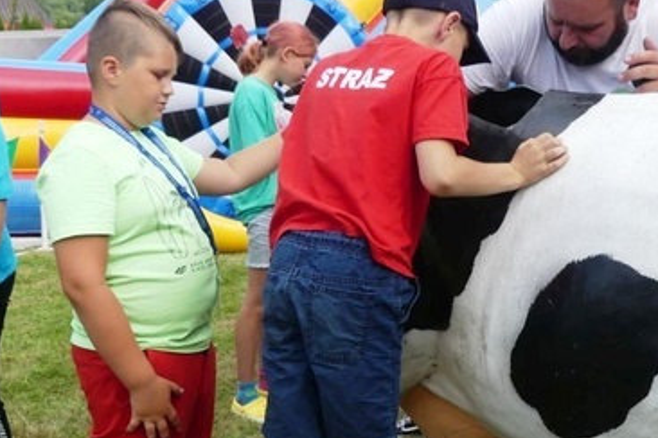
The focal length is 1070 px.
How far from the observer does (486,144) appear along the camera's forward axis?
227 cm

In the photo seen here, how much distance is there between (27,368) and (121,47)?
3.23m

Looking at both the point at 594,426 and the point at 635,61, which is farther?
the point at 635,61

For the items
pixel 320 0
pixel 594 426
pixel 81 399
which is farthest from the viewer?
pixel 320 0

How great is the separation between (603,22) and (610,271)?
35.7 inches

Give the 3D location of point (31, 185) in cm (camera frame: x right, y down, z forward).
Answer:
(-211, -23, 793)

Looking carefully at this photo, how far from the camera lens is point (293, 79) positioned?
15.4ft

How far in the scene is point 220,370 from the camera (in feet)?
17.2

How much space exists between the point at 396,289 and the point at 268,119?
2.41 metres

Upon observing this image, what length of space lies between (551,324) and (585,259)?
0.14 m

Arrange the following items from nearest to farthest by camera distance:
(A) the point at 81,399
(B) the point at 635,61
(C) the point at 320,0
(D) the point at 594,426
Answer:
(D) the point at 594,426
(B) the point at 635,61
(A) the point at 81,399
(C) the point at 320,0

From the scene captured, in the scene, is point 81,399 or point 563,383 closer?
point 563,383

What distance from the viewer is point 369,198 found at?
2.17m

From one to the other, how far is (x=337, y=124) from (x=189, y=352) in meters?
0.67

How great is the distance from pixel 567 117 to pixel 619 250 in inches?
15.0

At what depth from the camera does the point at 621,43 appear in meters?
2.71

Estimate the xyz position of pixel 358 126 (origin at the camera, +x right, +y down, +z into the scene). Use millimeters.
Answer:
(61, -186, 2178)

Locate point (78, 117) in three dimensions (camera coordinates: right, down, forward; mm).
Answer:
(-1900, -765, 8484)

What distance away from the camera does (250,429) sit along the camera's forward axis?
4.41m

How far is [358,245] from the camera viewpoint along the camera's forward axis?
2.16 metres

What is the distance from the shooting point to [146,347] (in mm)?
2437

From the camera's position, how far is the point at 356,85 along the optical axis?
221 centimetres

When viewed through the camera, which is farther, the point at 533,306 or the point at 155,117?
the point at 155,117
